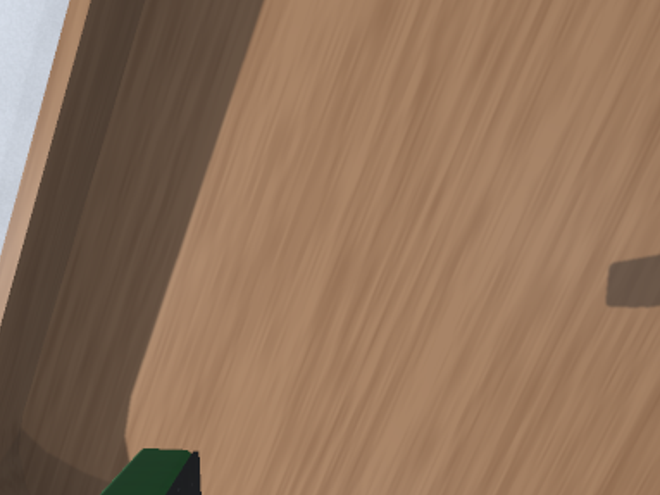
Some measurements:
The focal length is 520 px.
camera depth of the tray near (457, 238) (millimetres)	134
camera depth of the point at (150, 83) (millimetres)	135
camera depth of the point at (457, 149) (millimetres)	130
camera depth of the point at (388, 216) (millimetres)	135
